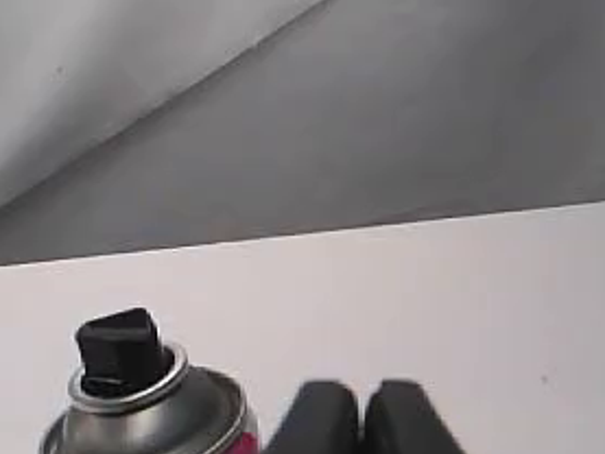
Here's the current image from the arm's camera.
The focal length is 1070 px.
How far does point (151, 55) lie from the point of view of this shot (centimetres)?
about 95.5 centimetres
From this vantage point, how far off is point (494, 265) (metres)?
about 0.616 metres
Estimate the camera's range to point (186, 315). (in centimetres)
about 62.9 centimetres
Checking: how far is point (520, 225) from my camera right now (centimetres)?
about 65.6 centimetres
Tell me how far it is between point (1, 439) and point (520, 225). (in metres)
about 0.323 metres
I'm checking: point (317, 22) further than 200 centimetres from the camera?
no
